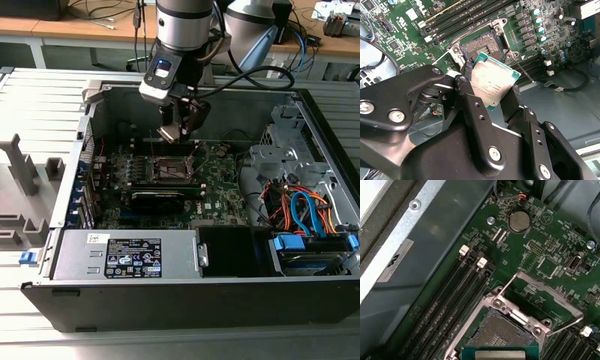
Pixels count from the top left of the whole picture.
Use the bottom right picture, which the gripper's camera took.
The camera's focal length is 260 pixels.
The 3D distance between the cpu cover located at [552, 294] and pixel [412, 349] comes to 6 inches.
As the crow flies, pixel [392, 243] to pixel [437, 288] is 6 inches.
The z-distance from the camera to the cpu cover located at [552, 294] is 10 inches.
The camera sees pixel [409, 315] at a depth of 10 inches.
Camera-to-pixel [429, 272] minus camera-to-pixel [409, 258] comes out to 3 inches.
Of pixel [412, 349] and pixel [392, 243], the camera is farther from pixel [412, 349].
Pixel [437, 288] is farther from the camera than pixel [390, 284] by 4 inches.
